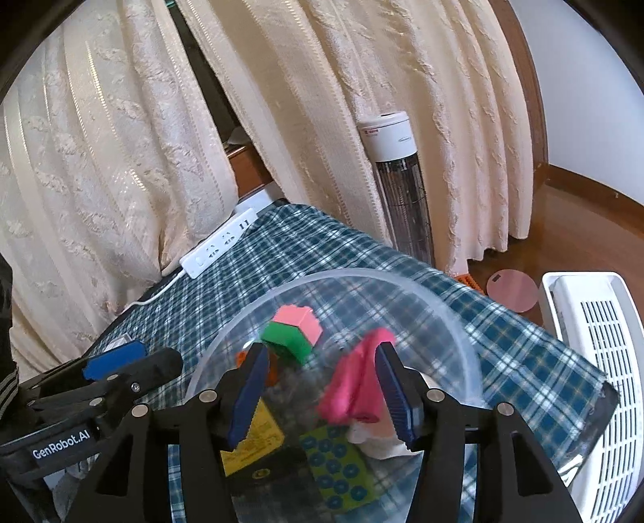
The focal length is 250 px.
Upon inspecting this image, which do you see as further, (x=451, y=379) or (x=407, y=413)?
(x=451, y=379)

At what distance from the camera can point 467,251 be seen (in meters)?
0.993

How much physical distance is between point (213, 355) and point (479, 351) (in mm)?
227

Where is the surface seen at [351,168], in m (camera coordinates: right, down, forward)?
(0.057, -0.231, 0.460)

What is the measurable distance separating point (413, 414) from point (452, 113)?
0.902 metres

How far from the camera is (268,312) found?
0.242 m

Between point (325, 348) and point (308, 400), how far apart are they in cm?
4.9

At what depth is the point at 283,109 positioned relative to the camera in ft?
1.393

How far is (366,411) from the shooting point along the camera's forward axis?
114mm

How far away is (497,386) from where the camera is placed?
4.80 inches

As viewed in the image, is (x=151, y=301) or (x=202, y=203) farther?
(x=151, y=301)

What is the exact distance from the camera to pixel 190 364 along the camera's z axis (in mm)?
257

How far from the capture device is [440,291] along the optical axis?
0.659ft

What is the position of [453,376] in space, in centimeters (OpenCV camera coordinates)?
(8.2, 6.0, 13.4)

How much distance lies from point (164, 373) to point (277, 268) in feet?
0.790

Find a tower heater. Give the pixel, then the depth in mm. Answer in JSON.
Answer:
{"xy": [396, 176], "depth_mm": 510}

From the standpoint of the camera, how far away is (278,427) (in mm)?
135

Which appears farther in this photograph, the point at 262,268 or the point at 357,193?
the point at 357,193
